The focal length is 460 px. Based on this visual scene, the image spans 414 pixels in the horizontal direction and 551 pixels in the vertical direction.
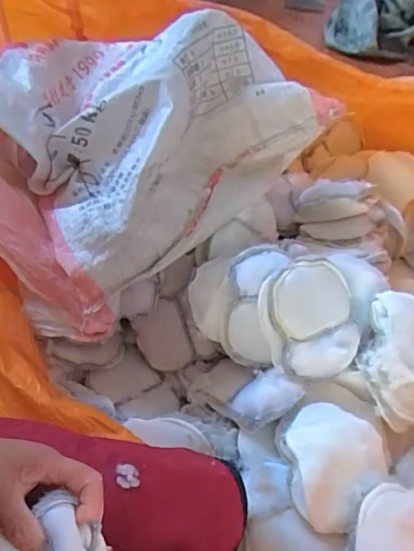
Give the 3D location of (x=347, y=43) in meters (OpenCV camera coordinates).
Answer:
(0.475, -0.779, 1.848)

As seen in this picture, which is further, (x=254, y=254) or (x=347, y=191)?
(x=347, y=191)

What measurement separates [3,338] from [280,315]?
40.3 cm

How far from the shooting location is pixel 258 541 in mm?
576

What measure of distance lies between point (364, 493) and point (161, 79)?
2.021 ft

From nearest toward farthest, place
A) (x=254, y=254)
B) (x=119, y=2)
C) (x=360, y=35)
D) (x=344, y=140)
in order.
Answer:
(x=254, y=254)
(x=119, y=2)
(x=344, y=140)
(x=360, y=35)

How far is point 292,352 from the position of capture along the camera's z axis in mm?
674

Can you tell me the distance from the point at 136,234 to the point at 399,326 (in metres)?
0.396

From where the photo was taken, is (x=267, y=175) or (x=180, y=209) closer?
(x=180, y=209)

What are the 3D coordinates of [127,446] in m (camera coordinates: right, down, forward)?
(-0.096, 0.208, 0.521)

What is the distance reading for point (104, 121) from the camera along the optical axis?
0.718 meters

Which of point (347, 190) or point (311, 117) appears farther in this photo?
point (347, 190)

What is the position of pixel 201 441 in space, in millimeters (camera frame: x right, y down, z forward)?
(-8, 239, 629)

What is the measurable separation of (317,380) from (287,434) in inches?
4.70

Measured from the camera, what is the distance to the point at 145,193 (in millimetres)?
663

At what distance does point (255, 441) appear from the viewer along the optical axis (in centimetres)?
69.7

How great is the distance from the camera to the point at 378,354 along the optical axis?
657 mm

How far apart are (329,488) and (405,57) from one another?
1.706 meters

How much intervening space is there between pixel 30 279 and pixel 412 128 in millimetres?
907

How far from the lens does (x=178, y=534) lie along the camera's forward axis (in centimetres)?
44.0

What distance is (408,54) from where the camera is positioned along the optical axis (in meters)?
1.847

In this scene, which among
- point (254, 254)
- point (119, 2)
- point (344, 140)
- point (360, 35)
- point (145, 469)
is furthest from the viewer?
point (360, 35)

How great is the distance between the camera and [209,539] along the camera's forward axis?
1.469 ft
